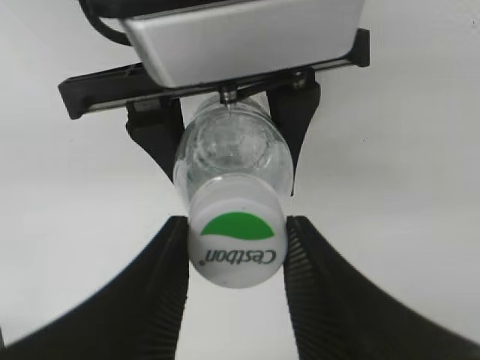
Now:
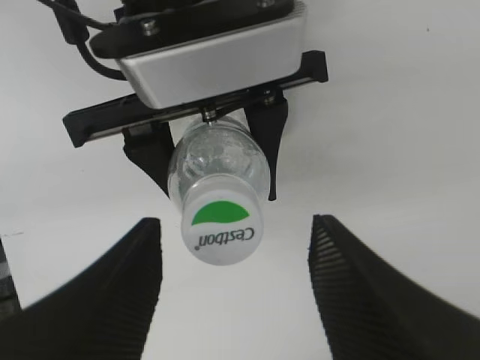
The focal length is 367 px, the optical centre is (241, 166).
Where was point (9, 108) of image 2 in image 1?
[5, 66]
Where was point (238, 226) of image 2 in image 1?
[257, 246]
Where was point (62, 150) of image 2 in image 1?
[61, 117]
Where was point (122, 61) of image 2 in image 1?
[128, 22]
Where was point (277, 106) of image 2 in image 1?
[309, 92]
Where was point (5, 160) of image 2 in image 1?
out of view
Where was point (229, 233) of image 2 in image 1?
[244, 252]
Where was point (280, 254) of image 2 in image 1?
hidden
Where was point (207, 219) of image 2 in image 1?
[220, 231]
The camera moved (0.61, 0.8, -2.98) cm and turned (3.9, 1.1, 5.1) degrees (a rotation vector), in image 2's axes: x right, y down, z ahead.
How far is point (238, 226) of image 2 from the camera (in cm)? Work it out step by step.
Match in image 1: (257, 246)
Lens distortion: small
With the camera's turn undone = (257, 246) rotated by (-3.9, -1.1, -5.1) degrees = (258, 271)
Disparity in y = 271 - 226 = 45 px
Pixels from centre = 271 - 166 = 105 px
Depth = (focal length × move down - pixels from centre × move ahead) / disparity = (367 × 0.8 - 105 × (-2.98)) / 45 = (293.6 - (-312.9)) / 45 = 606.5 / 45 = 13.5 cm
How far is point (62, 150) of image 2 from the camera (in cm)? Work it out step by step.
Match in image 1: (61, 117)
Lens distortion: small
With the camera's turn undone = (61, 117) rotated by (-3.9, -1.1, -5.1) degrees = (51, 158)
Disparity in x = 51 - 62 = -11 px
Pixels from centre = 51 - 241 = -190 px
Depth = (focal length × move right - pixels from centre × move ahead) / disparity = (367 × 0.61 - (-190) × (-2.98)) / (-11) = (223.87 - 566.2) / (-11) = -342.33 / (-11) = 31.1 cm
